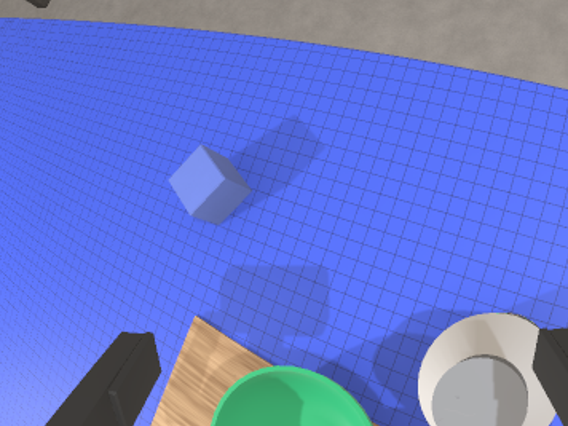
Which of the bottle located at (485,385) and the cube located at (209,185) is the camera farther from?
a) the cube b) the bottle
a)
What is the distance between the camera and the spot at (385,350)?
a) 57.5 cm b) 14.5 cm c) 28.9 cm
c)
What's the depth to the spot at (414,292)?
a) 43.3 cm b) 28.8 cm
b)
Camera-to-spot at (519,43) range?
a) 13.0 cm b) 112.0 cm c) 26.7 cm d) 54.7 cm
b)
